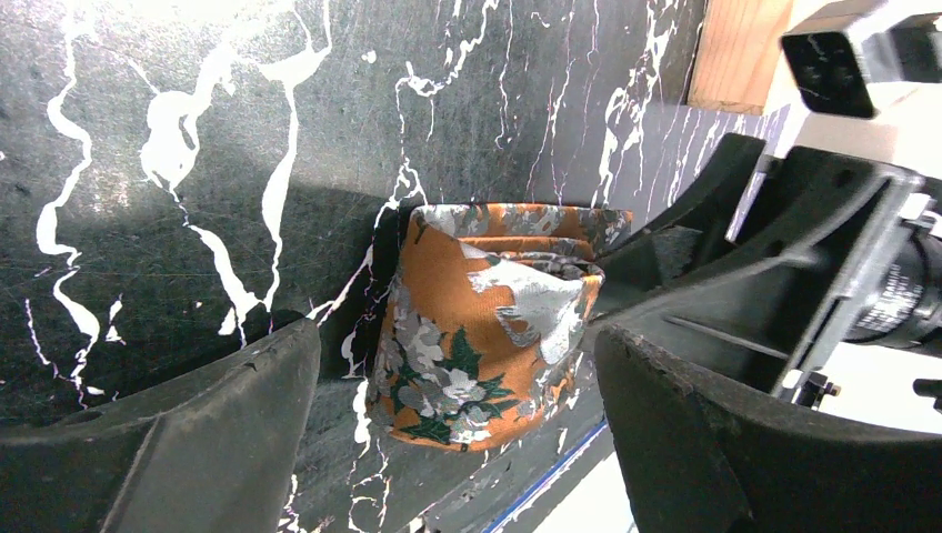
<question>Say the depth of the fabric. Answer in a sentence.</question>
<answer>Its depth is about 14.0 centimetres.</answer>
<question>The fabric — how wide is it in reality? Tell me briefly.</question>
<answer>Close to 6.5 centimetres.</answer>
